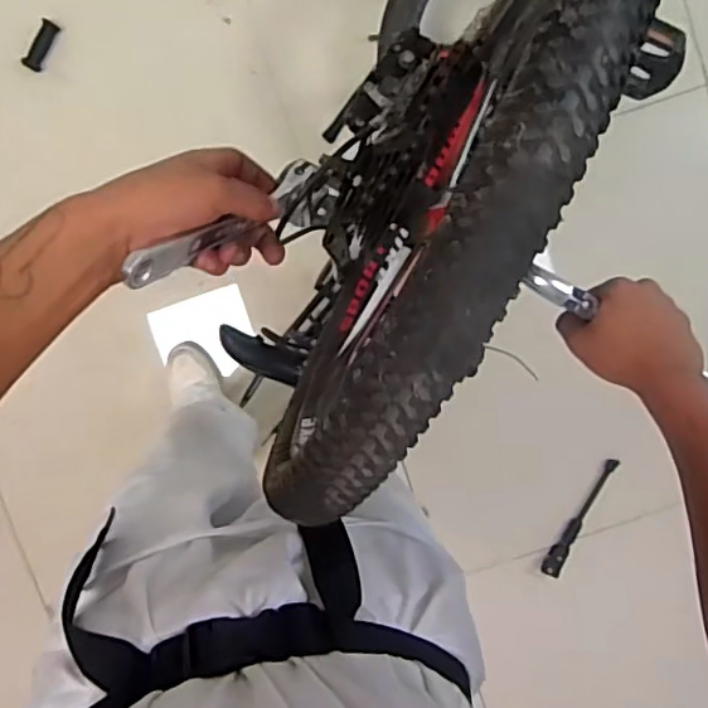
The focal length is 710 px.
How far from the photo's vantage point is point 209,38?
1.376 meters

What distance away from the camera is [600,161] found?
4.837ft

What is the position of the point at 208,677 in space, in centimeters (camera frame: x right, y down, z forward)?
(-8.5, 19.0, 41.9)

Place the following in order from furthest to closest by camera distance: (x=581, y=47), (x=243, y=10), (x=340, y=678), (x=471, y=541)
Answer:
(x=471, y=541) → (x=243, y=10) → (x=340, y=678) → (x=581, y=47)

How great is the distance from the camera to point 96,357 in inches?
59.48

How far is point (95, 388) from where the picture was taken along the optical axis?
1539mm

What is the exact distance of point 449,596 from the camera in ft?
1.843

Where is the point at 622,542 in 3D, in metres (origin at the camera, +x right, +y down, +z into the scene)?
(0.528, 0.369, 1.402)

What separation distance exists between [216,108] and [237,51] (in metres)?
0.117

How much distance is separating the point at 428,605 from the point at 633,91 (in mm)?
675

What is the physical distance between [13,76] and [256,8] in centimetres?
48.4

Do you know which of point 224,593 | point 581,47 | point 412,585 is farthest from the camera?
point 412,585

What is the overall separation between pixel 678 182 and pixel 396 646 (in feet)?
4.195

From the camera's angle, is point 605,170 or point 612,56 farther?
point 605,170

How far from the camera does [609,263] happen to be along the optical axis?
1.529 meters

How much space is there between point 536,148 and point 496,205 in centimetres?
2.9

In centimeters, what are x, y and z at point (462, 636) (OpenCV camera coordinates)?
(8.5, 22.0, 55.6)

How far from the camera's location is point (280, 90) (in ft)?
4.624

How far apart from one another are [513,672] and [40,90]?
1485 mm

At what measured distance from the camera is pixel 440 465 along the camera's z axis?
5.350 feet

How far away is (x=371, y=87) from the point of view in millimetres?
512

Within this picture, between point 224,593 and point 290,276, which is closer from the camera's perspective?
point 224,593

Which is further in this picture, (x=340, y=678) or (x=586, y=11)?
(x=340, y=678)
